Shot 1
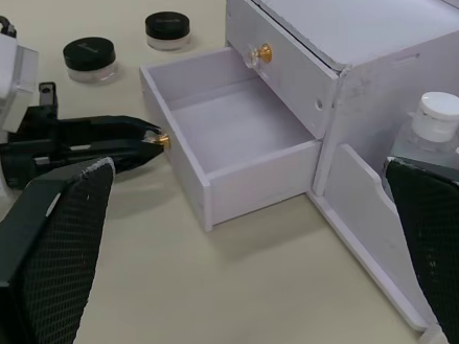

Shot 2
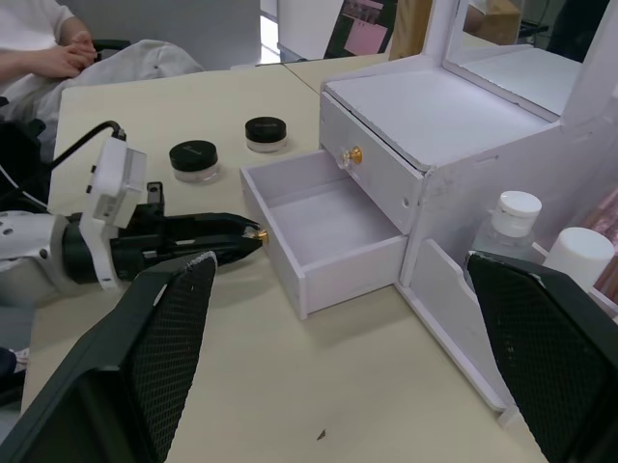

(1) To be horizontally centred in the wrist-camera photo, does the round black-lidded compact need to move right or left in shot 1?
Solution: Right.
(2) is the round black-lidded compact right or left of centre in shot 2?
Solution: Left.
